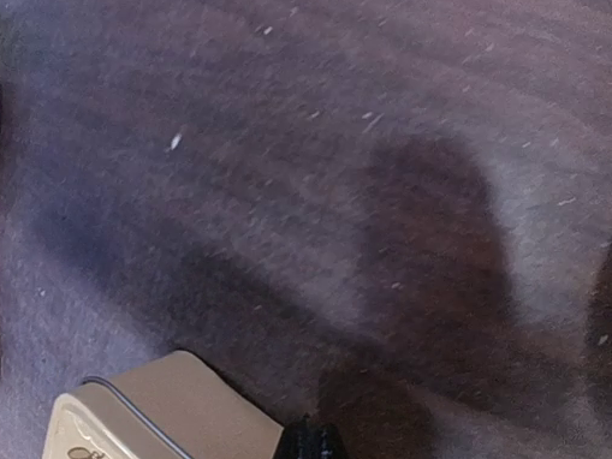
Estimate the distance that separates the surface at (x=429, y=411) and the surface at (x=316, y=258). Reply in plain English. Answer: Measured point to point, the surface at (x=429, y=411) and the surface at (x=316, y=258) are 6.0 cm apart.
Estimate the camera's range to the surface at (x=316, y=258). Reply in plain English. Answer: Judging by eye, the surface at (x=316, y=258) is 12.6 cm from the camera.
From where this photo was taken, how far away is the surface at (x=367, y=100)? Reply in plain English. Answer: The surface at (x=367, y=100) lies at roughly 12.1 cm from the camera.
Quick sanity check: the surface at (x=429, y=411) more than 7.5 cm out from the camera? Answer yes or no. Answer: yes
